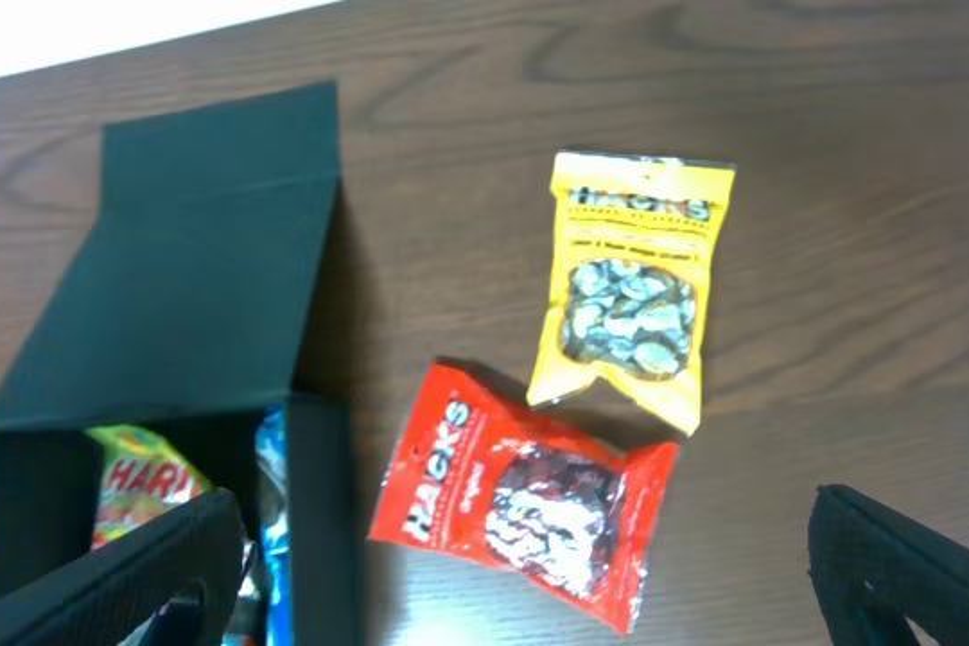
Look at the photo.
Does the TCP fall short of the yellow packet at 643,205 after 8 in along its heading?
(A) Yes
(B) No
A
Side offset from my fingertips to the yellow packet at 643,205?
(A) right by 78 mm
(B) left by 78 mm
A
